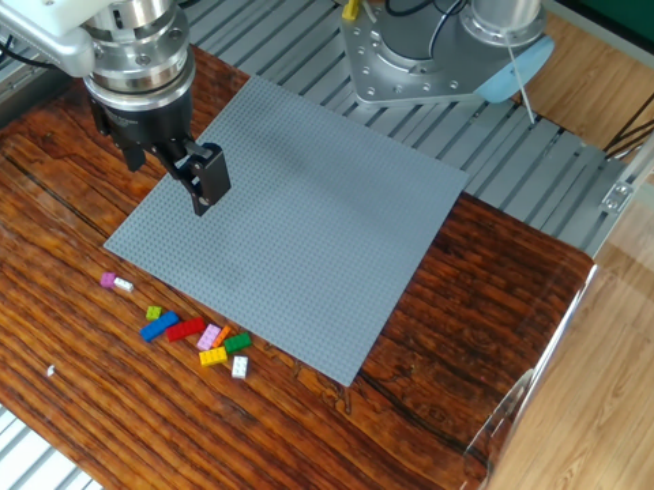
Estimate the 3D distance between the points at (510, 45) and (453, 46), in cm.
9.1
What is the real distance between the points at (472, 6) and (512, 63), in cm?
9.4
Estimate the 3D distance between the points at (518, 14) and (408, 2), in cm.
18.0
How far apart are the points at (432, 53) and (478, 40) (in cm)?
10.5
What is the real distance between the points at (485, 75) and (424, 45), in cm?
11.3
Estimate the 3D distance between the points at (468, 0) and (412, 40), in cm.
11.7
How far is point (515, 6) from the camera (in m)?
0.777
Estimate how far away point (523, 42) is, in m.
0.826
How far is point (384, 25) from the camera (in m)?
0.992
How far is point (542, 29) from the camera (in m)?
0.830
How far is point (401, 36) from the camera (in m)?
0.966
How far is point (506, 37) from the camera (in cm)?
82.2
